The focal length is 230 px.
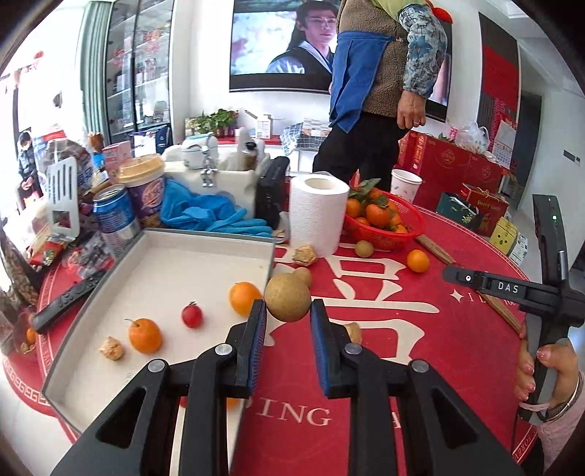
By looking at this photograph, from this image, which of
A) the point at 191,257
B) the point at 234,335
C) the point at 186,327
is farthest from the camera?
the point at 191,257

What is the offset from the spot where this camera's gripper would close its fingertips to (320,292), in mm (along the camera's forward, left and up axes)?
(137, -41, -17)

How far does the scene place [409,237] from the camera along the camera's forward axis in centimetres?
29.1

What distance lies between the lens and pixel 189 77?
4.803 feet

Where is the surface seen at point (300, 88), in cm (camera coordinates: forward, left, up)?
(143.4, -10.6, 126.6)

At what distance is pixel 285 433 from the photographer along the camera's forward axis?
0.139 meters

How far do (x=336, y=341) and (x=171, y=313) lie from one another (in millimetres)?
207

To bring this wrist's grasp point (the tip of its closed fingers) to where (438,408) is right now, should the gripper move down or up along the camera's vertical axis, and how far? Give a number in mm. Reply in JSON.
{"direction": "down", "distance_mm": 18}

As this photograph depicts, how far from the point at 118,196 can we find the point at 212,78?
1927 mm

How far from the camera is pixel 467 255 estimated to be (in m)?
0.345

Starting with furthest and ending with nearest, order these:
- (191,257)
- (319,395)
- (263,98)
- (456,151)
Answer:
(263,98), (456,151), (191,257), (319,395)

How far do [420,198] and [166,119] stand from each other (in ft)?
6.996

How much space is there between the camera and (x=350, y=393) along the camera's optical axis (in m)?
0.064

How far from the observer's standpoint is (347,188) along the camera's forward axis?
11.08 inches

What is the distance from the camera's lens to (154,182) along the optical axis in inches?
11.10

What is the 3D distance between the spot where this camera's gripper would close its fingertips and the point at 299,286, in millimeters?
22

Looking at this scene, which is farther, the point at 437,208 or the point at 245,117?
the point at 245,117

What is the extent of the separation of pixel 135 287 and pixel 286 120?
178.1cm

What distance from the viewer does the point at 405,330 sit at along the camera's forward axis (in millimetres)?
223

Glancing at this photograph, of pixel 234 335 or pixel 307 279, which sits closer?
pixel 234 335

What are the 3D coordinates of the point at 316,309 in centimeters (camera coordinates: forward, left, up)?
(10.7, -1.4, -2.9)

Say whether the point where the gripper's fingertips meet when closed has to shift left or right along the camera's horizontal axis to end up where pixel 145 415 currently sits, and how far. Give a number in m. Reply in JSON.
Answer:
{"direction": "left", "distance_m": 0.041}

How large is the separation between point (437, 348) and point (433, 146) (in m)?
1.409

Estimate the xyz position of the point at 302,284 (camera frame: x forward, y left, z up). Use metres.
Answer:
(0.120, -0.009, -0.019)

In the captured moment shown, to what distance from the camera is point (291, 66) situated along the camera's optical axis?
1.314 metres

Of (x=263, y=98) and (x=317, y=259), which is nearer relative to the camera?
(x=317, y=259)
